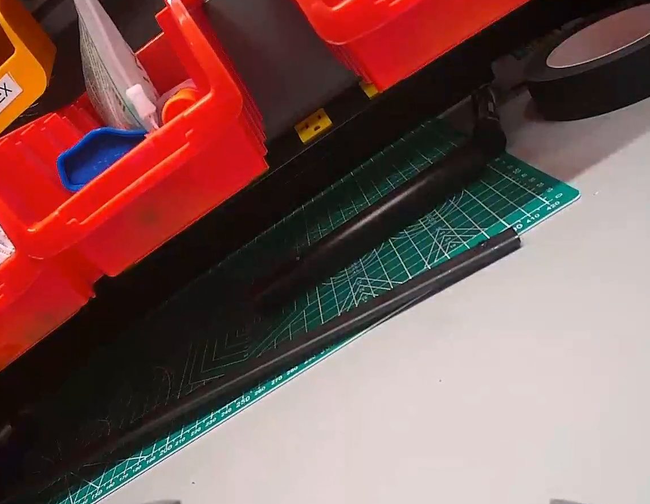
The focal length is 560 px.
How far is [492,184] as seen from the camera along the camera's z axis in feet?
0.969

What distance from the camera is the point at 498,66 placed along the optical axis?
1.427 feet

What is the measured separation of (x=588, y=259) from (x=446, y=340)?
60 mm

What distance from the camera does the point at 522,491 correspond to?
0.134 meters

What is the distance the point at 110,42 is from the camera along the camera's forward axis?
0.225 meters

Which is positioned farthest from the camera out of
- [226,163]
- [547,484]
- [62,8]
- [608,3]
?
[608,3]

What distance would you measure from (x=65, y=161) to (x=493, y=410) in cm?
19.6

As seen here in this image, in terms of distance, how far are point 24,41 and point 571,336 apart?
0.296 metres

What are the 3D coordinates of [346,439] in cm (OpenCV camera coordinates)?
(0.7, 6.7, 19.5)

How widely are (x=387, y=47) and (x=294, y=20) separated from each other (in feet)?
0.496

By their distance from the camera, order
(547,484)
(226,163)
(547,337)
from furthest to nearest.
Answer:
(226,163) > (547,337) > (547,484)

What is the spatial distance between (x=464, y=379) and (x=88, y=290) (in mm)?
170

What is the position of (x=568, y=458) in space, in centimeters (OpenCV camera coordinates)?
(6.4, 5.3, 13.4)

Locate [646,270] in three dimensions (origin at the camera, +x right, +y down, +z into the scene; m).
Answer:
(0.106, 0.004, 0.175)

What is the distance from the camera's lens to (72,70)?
1.198 ft

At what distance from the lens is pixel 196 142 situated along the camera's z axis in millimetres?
206

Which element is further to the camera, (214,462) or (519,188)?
(519,188)

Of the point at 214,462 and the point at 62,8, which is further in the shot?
the point at 62,8

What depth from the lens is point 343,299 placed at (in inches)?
11.32

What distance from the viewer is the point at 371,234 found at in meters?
0.316

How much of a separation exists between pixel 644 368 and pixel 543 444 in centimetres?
3.6

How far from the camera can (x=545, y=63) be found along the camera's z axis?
0.334m

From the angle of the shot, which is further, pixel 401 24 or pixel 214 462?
pixel 214 462
